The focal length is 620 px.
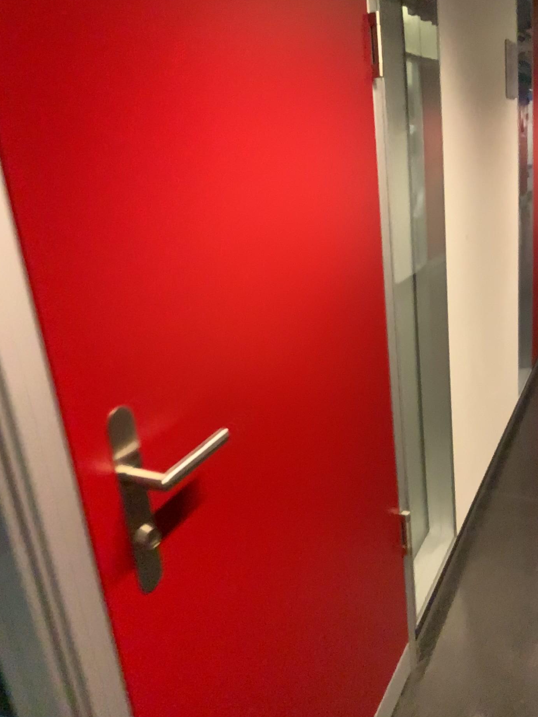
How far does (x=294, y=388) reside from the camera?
1.06m

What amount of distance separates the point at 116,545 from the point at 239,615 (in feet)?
1.07

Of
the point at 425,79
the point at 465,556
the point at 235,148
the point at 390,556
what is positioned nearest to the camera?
the point at 235,148

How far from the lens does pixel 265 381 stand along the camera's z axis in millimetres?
972

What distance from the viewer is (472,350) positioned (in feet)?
7.83

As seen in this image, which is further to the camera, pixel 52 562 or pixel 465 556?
pixel 465 556

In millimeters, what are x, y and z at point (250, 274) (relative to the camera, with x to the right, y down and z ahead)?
(-27, -124, 915)

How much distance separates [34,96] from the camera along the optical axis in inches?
22.5

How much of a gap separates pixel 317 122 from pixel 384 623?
1.18m

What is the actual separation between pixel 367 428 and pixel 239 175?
0.70 meters

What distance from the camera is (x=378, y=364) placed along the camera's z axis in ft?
4.70

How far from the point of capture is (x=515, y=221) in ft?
9.06

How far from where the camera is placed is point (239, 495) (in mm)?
919

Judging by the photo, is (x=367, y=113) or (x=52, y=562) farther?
(x=367, y=113)

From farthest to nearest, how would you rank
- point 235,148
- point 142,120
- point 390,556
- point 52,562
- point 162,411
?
point 390,556 > point 235,148 > point 162,411 > point 142,120 > point 52,562

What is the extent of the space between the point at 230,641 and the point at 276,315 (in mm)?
497

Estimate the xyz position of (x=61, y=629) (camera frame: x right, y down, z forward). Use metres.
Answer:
(-0.21, 0.27, 0.63)

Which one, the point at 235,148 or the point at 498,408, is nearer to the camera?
the point at 235,148

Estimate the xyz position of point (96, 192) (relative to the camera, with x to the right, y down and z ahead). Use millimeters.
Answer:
(-178, -171, 641)

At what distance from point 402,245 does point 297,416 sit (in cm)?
93

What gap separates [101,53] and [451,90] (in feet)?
5.06

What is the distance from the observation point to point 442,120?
5.99ft

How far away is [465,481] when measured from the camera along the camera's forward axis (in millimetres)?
2241
